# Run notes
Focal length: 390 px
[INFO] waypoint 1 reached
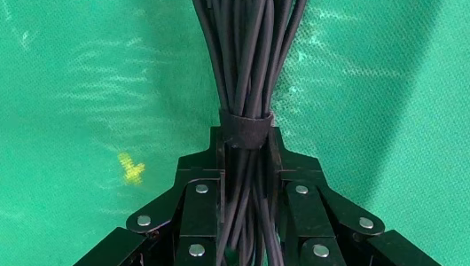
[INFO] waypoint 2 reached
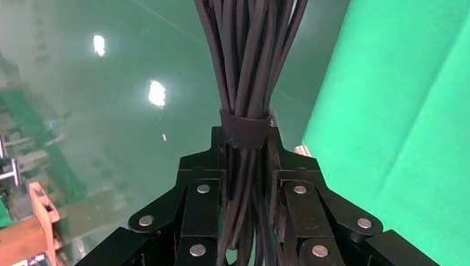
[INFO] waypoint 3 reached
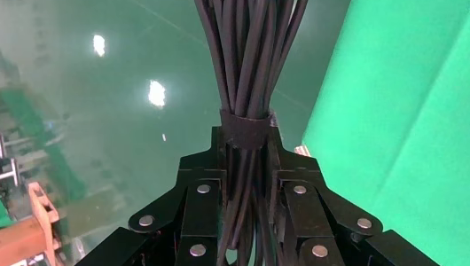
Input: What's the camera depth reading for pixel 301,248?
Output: 9.6 cm
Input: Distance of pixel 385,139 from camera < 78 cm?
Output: Yes
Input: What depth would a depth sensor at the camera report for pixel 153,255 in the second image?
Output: 10.4 cm
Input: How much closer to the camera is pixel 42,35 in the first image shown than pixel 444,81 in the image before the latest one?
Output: 18.0 cm
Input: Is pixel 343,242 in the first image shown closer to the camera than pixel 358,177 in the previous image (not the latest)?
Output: Yes
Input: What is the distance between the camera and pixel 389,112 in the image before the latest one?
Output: 39.7 cm
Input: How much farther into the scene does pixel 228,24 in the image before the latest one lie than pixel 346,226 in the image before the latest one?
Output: 2.6 cm
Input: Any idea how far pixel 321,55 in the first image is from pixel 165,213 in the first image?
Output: 9.3 cm
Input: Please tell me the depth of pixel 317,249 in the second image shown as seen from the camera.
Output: 9.5 cm
